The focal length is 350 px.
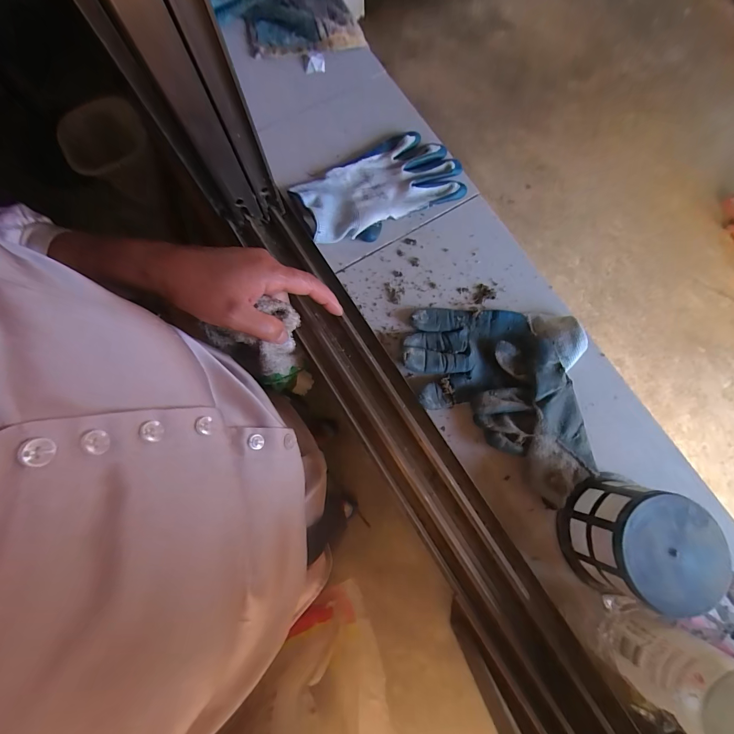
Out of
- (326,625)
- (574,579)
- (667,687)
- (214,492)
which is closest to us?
(214,492)

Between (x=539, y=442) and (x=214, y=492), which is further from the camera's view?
(x=539, y=442)

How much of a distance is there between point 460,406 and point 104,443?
29.7 cm

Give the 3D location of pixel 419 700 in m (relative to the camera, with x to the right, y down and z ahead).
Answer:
(0.165, 1.055, 1.099)

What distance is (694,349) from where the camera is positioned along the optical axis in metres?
1.463

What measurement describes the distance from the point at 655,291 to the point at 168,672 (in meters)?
1.949

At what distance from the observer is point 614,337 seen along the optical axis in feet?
4.676

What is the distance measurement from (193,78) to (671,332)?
186.2cm

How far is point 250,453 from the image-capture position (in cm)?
25.6

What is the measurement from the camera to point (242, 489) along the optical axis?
224 mm

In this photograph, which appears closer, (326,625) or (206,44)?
(206,44)

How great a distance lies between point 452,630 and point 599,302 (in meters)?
1.397

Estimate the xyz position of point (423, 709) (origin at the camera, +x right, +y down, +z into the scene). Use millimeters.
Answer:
(179, 1076, 1093)

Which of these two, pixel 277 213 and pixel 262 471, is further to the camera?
pixel 277 213

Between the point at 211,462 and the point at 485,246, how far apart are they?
0.370m

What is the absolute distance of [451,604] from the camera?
1.153 metres

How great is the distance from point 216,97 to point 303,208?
0.492ft

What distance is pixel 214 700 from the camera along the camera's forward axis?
0.785 feet

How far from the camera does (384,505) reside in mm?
1171

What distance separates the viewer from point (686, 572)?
0.903 feet

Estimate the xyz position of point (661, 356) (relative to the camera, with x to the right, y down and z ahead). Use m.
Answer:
(1.223, -0.042, 1.442)

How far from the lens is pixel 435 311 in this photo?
0.383 m

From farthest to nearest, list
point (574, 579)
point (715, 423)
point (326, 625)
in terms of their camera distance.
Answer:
point (715, 423) > point (326, 625) > point (574, 579)
